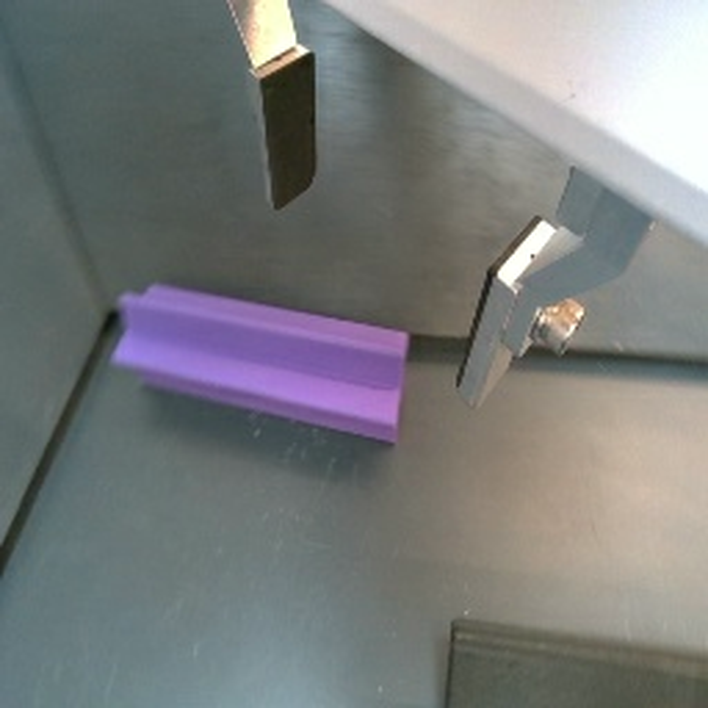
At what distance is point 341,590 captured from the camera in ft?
0.631

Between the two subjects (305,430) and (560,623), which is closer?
(560,623)

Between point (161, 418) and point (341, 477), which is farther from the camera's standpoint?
point (161, 418)

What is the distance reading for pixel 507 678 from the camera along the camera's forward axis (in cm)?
14.8

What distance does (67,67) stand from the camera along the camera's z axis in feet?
0.831

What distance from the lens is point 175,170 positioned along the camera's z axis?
0.827 feet

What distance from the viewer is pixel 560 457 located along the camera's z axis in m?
0.217

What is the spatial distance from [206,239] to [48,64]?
12.3cm

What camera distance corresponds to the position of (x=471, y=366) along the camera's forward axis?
127 millimetres

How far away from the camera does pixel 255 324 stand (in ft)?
0.699

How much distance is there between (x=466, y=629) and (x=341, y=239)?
15.9 cm

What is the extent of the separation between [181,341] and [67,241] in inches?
3.88

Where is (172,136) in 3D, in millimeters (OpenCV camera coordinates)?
(-101, -96, 250)

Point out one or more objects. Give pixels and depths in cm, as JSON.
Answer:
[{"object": "dark panel", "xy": [582, 667], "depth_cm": 14.4}]

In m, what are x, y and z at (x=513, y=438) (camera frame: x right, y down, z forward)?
(0.087, 0.032, 0.224)

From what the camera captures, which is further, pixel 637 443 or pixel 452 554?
pixel 637 443

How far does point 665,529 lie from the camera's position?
198 millimetres

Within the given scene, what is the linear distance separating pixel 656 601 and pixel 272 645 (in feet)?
0.543
